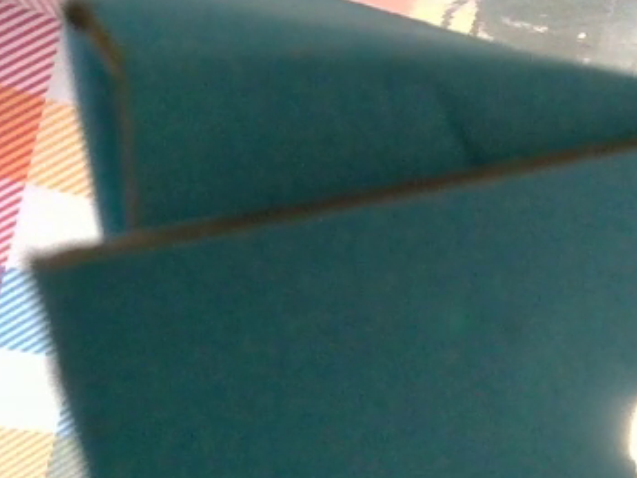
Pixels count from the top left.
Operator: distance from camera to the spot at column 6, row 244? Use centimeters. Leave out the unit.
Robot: 72.3
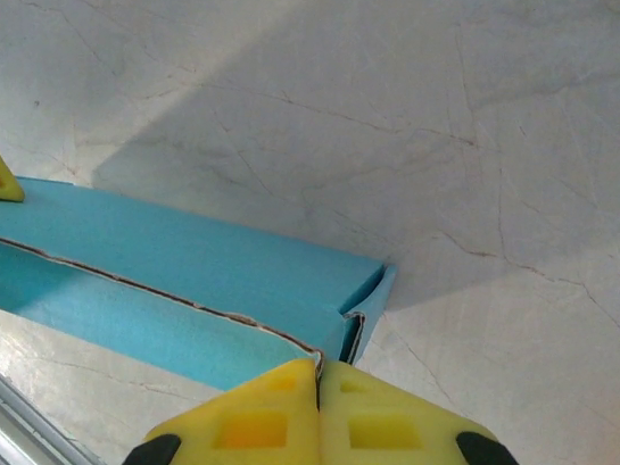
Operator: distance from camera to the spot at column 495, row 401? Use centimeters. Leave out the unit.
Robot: 21.9
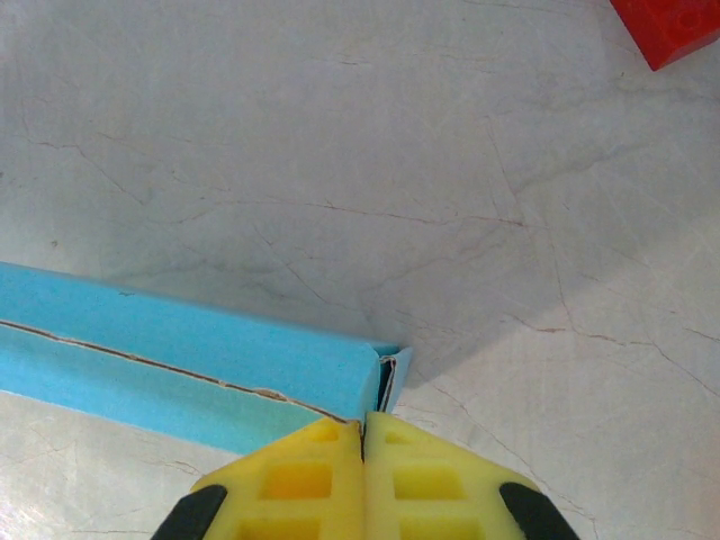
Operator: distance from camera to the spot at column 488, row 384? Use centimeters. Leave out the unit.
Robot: 21.7
